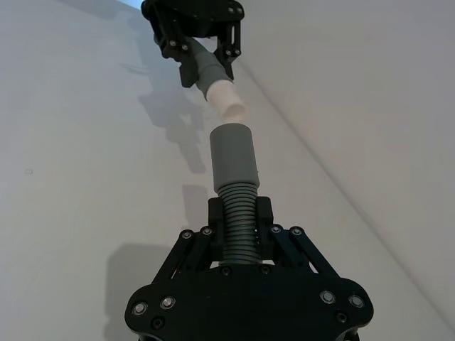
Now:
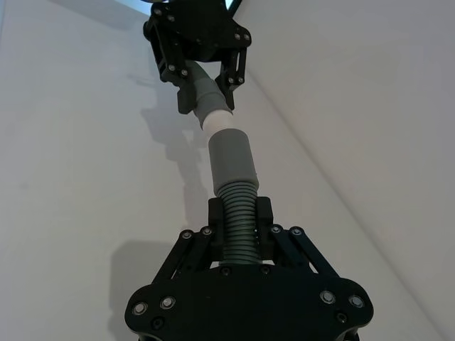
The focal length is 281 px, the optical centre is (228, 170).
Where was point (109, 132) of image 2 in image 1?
[109, 119]
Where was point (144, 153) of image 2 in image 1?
[145, 137]
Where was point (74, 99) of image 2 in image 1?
[72, 88]
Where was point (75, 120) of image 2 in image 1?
[75, 108]
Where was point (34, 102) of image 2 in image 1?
[33, 92]
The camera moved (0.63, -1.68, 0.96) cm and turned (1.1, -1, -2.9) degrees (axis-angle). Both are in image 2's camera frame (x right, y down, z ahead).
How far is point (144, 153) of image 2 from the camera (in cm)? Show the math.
Same point in image 1: (145, 137)
Lens distortion: small
With the camera's turn undone = (145, 137) rotated by (-1.1, 1, 2.9) degrees = (152, 139)
Disparity in y = 139 − 153 = -14 px
Pixels from centre = 139 − 170 = -31 px
Depth = (focal length × move down − pixels from centre × move ahead) / disparity = (281 × (-1.68) − (-31) × 0.96) / (-14) = (-472.08 − (-29.76)) / (-14) = -442.32 / (-14) = 31.6 cm
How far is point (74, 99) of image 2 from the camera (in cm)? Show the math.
Same point in image 1: (72, 88)
Lens distortion: small
With the camera's turn undone = (72, 88) rotated by (-1.1, 1, 2.9) degrees = (83, 87)
Disparity in y = 87 − 99 = -12 px
Pixels from centre = 87 − 170 = -83 px
Depth = (focal length × move down − pixels from centre × move ahead) / disparity = (281 × (-1.68) − (-83) × 0.96) / (-12) = (-472.08 − (-79.68)) / (-12) = -392.4 / (-12) = 32.7 cm
